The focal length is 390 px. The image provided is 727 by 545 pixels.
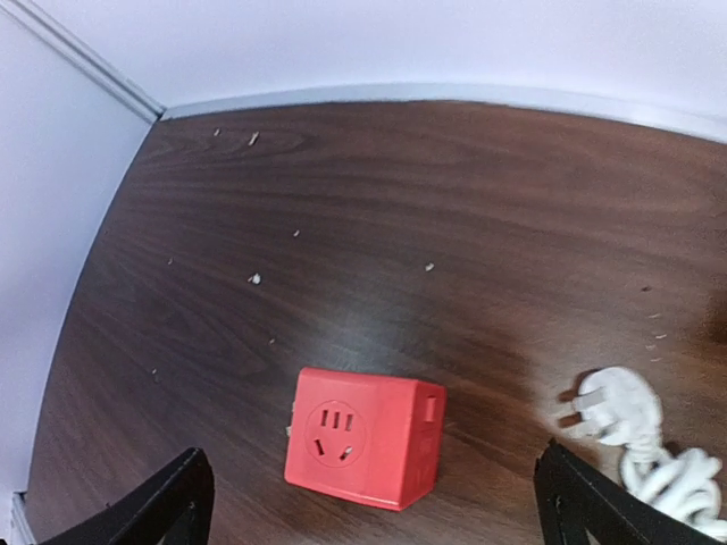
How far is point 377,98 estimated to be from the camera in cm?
31.3

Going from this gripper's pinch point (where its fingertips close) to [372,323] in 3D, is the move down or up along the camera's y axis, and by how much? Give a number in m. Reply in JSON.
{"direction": "up", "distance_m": 0.021}

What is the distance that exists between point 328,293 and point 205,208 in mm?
185

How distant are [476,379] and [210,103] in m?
0.456

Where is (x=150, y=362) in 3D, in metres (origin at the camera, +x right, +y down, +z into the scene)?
(-0.208, 0.088, 0.319)

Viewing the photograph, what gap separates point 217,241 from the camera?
33.2 cm

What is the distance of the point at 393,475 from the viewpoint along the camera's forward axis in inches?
5.75

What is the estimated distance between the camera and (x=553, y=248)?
0.210 meters

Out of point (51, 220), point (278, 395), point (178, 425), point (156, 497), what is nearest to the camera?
point (156, 497)

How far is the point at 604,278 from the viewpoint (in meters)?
0.191

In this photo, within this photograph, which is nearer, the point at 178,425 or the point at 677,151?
the point at 677,151

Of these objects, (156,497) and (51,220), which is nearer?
(156,497)

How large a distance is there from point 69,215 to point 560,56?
64.3cm

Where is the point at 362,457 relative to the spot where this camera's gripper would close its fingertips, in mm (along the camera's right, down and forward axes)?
(-4, 27, 62)

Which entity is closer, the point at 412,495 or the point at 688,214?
the point at 412,495

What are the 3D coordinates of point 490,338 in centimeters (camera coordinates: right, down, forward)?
(6.8, 3.9, 20.8)

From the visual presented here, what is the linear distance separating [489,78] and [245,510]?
0.372 metres

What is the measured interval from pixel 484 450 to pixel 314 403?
0.096 meters

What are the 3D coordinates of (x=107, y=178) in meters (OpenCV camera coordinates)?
(-0.417, -0.145, 0.505)

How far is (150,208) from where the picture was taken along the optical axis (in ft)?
1.355

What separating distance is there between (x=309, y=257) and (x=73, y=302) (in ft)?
1.365

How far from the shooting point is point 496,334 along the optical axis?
207 mm

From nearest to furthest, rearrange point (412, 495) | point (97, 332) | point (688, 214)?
point (412, 495) → point (688, 214) → point (97, 332)

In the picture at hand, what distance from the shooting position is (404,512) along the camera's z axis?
190 millimetres

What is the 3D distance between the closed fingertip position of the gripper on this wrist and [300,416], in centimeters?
8.9

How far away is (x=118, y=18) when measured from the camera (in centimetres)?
32.2

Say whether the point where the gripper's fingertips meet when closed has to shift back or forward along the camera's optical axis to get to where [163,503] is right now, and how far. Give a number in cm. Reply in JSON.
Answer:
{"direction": "back", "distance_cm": 2.7}
